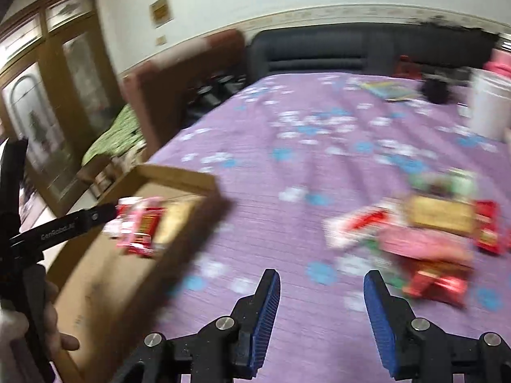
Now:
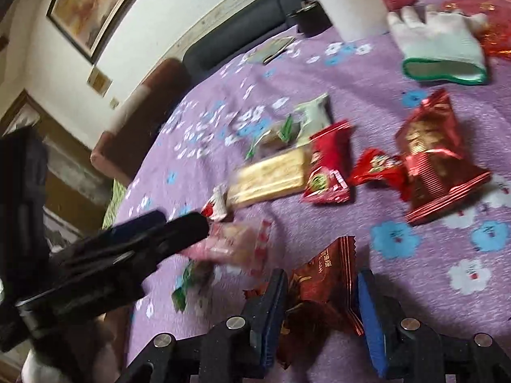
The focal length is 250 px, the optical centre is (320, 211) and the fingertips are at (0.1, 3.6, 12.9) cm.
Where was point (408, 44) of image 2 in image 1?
out of view
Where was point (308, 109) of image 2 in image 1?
[469, 179]
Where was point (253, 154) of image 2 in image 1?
[418, 187]
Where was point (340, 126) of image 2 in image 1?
[495, 204]
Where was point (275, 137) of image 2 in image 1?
[442, 185]
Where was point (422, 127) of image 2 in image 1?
out of view
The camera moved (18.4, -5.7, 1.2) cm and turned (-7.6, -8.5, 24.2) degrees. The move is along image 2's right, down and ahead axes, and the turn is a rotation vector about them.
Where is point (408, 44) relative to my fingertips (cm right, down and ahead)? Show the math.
In image 1: out of view, so can't triangulate
Estimated depth ≈ 19.4 cm
Right of the camera ≈ 8.6 cm
Down from the camera ≈ -16.5 cm
Offset = (right, down, depth) − fingertips = (8.6, -16.5, 19.4) − (0.1, 3.6, 12.9) = (8.5, -20.1, 6.5) cm
Between the fingers? no
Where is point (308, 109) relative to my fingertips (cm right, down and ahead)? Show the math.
In image 1: (469, 179)
Lens distortion: too large to triangulate
Estimated depth ≈ 20.8 cm
Right of the camera ≈ -1.1 cm
Down from the camera ≈ -9.0 cm
Offset = (right, down, depth) − fingertips = (-1.1, -9.0, 20.8) − (0.1, 3.6, 12.9) = (-1.2, -12.6, 7.9) cm
Between the fingers? no
